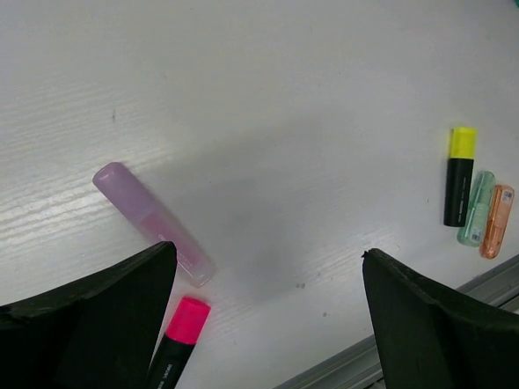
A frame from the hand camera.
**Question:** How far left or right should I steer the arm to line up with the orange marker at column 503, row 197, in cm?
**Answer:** Right by 25.4 centimetres.

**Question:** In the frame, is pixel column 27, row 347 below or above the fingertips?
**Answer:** Below.

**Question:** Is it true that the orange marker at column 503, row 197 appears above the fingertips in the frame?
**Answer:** Yes.

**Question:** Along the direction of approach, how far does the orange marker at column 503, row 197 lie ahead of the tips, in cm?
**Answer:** 17.9 centimetres.

